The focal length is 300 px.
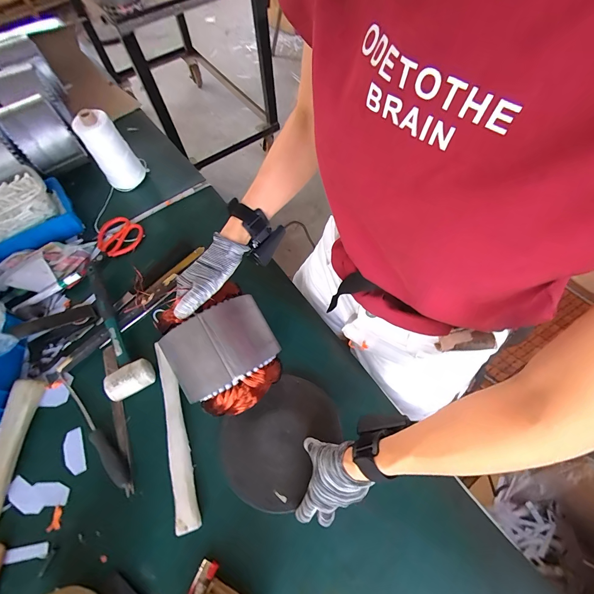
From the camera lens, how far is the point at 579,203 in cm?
13.6

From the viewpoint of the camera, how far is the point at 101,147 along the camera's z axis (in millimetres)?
632

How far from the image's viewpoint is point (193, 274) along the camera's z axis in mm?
404

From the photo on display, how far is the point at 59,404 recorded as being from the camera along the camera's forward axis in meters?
0.524

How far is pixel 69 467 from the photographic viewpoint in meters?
0.478

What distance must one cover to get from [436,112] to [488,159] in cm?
3.8

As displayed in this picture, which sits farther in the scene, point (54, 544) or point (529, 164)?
point (54, 544)

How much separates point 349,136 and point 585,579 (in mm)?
1276

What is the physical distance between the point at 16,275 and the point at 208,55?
2.306 meters

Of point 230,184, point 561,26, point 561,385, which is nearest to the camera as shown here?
point 561,26

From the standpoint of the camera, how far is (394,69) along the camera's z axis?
0.166 metres

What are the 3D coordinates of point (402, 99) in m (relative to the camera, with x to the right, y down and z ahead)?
(0.061, -0.115, 0.174)

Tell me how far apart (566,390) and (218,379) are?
0.347 meters

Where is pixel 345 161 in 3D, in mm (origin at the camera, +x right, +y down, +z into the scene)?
(38, -106, 236)

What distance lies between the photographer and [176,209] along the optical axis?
2.329 feet

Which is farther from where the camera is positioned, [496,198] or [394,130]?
[394,130]

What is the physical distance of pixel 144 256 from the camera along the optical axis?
0.646 metres

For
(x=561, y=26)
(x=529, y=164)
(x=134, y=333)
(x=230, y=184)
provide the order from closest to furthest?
(x=561, y=26), (x=529, y=164), (x=134, y=333), (x=230, y=184)

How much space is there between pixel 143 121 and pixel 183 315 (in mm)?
809

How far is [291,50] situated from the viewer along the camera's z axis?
219.9 cm

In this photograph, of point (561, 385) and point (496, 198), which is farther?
point (561, 385)

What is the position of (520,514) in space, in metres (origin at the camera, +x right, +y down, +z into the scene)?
(0.596, 0.578, 0.799)
